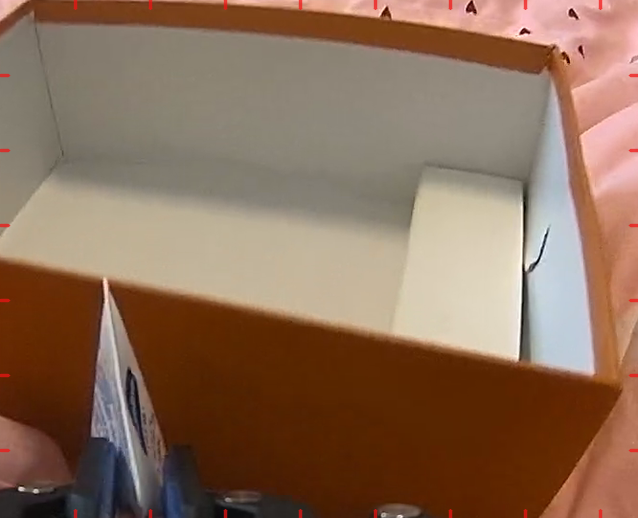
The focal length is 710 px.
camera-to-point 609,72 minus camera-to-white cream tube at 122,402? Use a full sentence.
Point 609,72 is farther from the camera than the white cream tube at 122,402 by 392 millimetres.

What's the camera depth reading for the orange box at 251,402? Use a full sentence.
The camera is separated from the orange box at 251,402 by 225 millimetres.

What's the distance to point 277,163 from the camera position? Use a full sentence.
In camera coordinates, point 277,163 has a depth of 428 millimetres.

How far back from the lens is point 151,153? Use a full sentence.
From the viewpoint of this photo, point 151,153 is 442 millimetres away.

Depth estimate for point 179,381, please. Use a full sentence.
The camera depth at point 179,381 is 226 millimetres.

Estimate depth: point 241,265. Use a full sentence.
The camera's distance to point 241,265 comes out to 383 millimetres.

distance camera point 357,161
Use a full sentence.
Point 357,161 is at a depth of 416 millimetres.

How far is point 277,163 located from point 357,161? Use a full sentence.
Between point 277,163 and point 357,161, the distance is 49 millimetres.

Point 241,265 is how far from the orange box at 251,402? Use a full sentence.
From the orange box at 251,402 to point 241,265 it is 166 millimetres.

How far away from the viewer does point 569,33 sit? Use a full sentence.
Seen from the camera, point 569,33 lies at a depth of 568 millimetres.

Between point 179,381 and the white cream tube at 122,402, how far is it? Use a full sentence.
distance from the white cream tube at 122,402 to point 179,381 is roughly 104 millimetres

